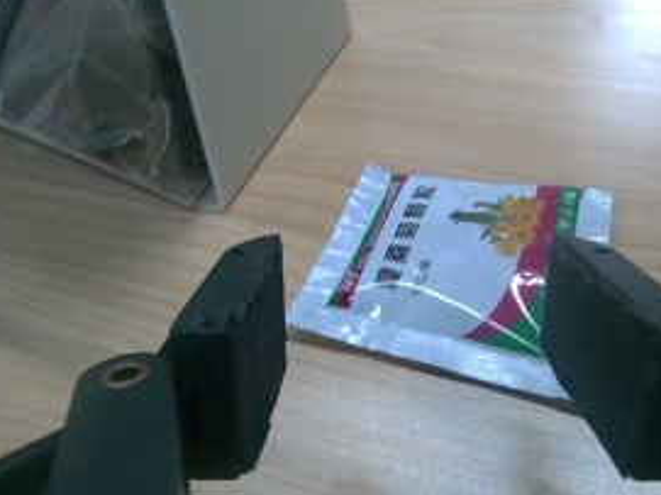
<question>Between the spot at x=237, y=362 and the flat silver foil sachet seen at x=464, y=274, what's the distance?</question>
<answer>9.6 centimetres</answer>
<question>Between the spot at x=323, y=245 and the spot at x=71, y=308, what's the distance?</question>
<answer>8.9 centimetres</answer>
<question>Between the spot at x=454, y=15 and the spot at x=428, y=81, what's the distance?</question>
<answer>5.6 centimetres</answer>
